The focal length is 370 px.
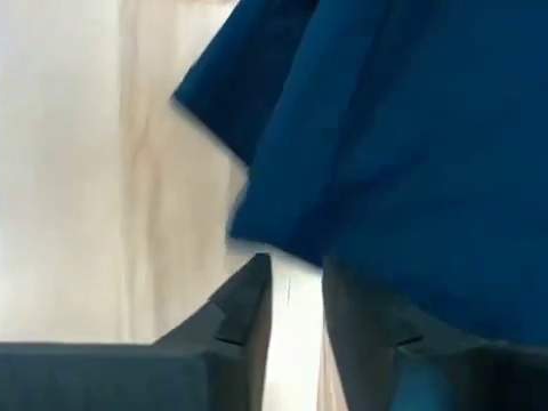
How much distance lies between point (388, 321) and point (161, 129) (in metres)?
0.12

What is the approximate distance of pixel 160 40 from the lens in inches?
5.66

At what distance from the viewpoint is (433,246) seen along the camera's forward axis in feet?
0.49

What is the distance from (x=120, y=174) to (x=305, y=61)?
0.273 ft

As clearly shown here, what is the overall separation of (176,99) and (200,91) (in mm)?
10

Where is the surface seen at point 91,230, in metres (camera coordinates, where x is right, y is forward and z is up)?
(-0.073, 0.146, -0.010)

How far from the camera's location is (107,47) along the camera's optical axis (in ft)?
0.46

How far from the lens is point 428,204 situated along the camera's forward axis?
14.9 centimetres

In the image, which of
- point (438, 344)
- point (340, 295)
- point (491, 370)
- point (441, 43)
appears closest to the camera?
point (491, 370)

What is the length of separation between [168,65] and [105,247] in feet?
0.25

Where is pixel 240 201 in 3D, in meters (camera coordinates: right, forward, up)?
(-0.014, 0.150, 0.002)

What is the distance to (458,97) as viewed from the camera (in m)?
0.14

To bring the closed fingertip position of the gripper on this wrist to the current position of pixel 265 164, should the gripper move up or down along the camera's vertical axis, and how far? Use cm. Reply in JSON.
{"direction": "up", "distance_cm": 3.5}

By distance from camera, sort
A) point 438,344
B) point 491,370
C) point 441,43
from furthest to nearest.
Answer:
1. point 441,43
2. point 438,344
3. point 491,370

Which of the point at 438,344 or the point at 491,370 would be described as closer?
the point at 491,370

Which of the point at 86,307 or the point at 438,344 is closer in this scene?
the point at 438,344

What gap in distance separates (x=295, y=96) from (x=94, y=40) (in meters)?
0.08

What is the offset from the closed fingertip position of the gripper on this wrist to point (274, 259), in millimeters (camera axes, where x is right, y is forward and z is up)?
(-8, 47, -3)

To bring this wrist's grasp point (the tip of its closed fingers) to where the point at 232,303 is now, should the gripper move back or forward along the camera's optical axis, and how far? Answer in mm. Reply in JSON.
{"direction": "back", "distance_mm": 37}

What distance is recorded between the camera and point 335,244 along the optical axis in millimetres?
150

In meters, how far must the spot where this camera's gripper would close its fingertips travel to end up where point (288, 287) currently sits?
0.05

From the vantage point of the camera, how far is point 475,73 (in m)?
0.14

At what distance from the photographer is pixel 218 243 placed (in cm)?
15.4

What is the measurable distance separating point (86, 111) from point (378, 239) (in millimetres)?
126

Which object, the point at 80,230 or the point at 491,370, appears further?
the point at 80,230

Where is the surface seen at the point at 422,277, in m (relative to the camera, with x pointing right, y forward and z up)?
(0.061, 0.152, -0.030)

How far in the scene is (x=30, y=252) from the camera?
5.67 inches
